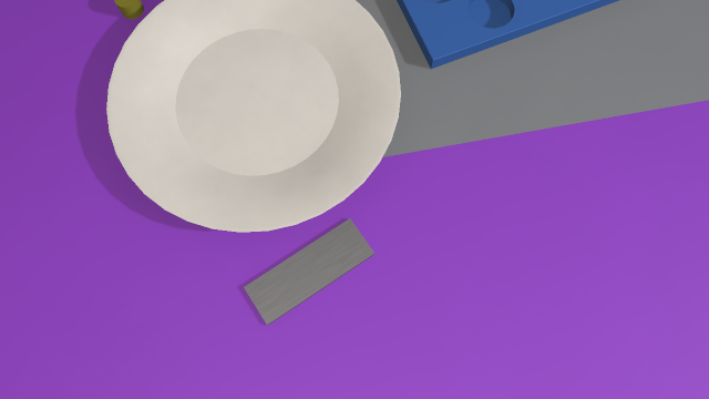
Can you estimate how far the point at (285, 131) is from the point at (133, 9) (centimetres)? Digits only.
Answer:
17
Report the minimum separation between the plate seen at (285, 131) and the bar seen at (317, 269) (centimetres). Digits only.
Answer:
2
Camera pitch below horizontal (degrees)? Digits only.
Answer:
72
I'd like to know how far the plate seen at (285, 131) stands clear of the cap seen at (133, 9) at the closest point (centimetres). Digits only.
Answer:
2
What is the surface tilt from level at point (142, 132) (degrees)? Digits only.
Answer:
18
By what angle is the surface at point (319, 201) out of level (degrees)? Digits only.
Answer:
17
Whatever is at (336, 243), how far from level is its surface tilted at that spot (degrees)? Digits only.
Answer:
0
